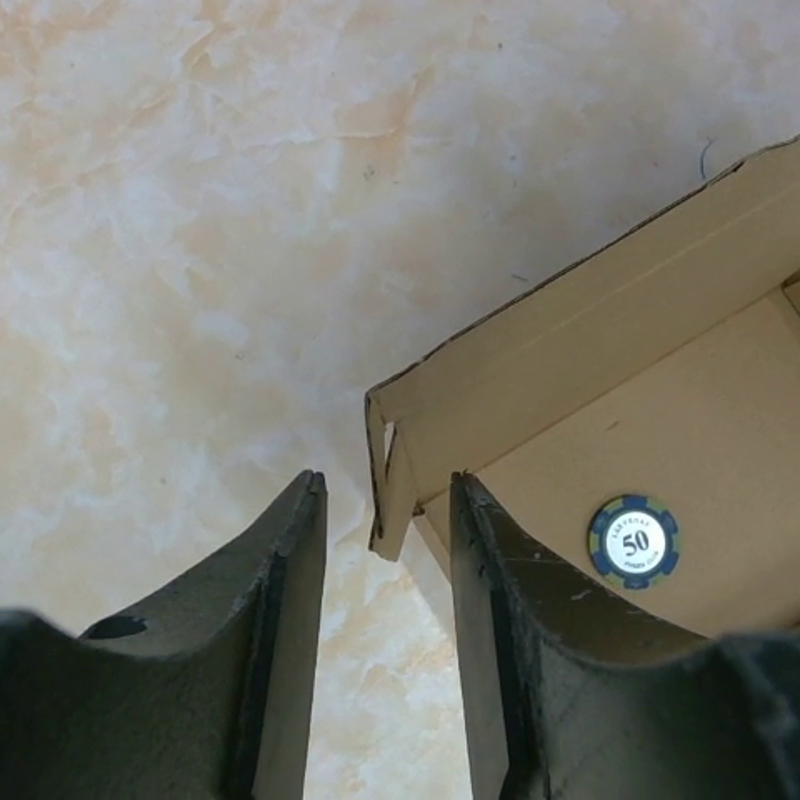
Prompt: Say someone nudges the poker chip located at (632,540) straight toward the middle of the picture. Would it slide right or left?
Response: left

Prompt: Moving the poker chip located at (632,540) which way, right or left, would make it less off-centre in the picture?
Response: left

